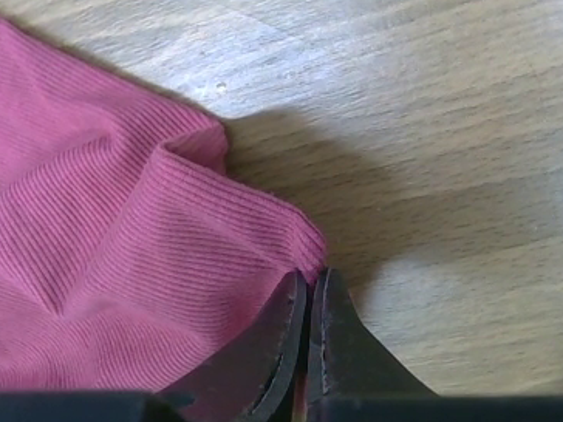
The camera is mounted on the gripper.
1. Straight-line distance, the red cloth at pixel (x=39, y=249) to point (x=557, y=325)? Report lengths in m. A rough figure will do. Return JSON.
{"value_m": 0.15}
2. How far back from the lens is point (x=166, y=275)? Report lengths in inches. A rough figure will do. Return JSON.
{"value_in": 6}
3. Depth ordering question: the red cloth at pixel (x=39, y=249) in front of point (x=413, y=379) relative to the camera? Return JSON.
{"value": false}
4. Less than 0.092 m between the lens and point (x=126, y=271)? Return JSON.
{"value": false}
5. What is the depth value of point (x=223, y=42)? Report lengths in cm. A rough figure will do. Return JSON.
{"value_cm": 18}
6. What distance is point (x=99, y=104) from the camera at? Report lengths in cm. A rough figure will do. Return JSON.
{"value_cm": 18}
